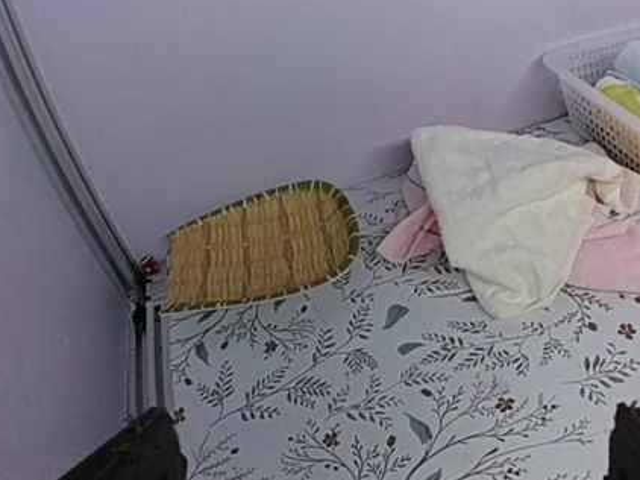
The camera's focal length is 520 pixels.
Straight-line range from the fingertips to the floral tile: 322mm.
